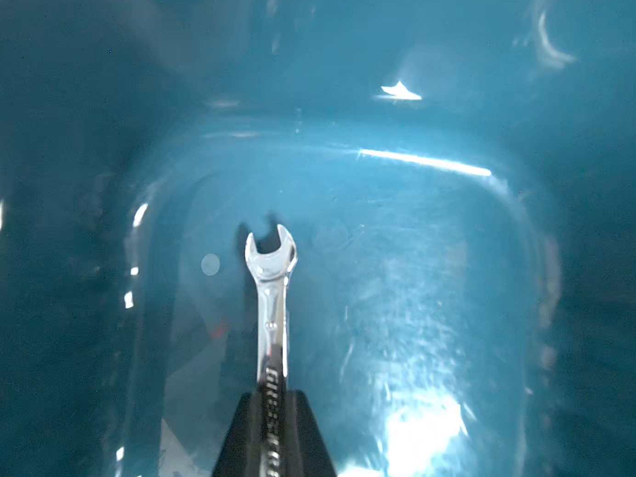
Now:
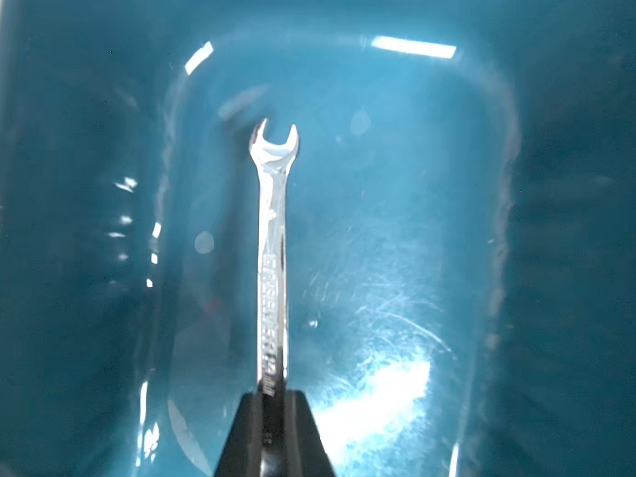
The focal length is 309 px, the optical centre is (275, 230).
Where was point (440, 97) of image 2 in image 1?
[465, 215]
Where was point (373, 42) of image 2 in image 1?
[385, 153]
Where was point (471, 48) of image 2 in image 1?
[500, 159]
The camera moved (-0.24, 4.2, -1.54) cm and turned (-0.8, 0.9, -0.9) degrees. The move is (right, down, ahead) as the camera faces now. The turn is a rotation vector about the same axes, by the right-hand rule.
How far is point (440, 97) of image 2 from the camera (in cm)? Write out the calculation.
Match in image 1: (465, 215)
Lens distortion: small, but non-square pixels can throw off triangulation
Estimated depth ≈ 11.7 cm
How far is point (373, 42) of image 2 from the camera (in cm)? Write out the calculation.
Match in image 1: (385, 153)
Lens distortion: small, but non-square pixels can throw off triangulation
Estimated depth ≈ 11.8 cm
